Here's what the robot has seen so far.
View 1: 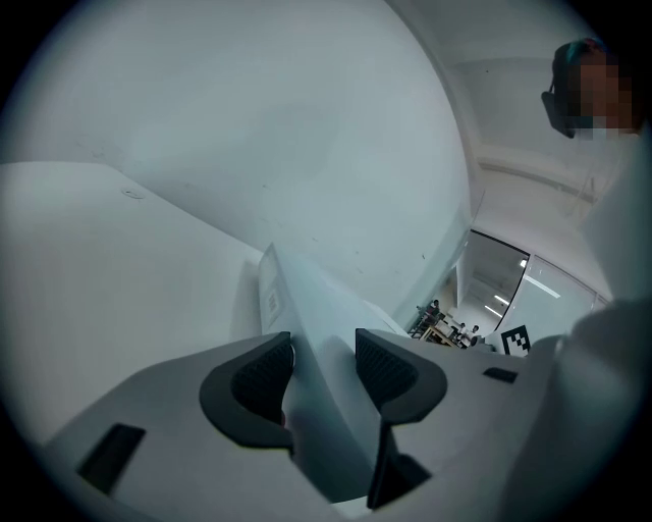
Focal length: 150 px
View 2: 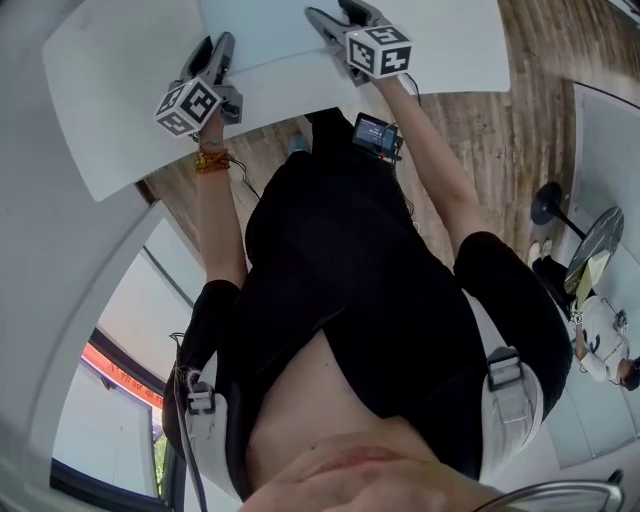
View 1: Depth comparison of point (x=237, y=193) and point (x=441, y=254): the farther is point (x=441, y=254).
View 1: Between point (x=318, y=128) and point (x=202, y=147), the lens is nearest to point (x=202, y=147).
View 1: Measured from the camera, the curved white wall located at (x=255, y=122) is 37.8 centimeters away.
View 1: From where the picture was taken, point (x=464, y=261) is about 223.3 centimeters away.
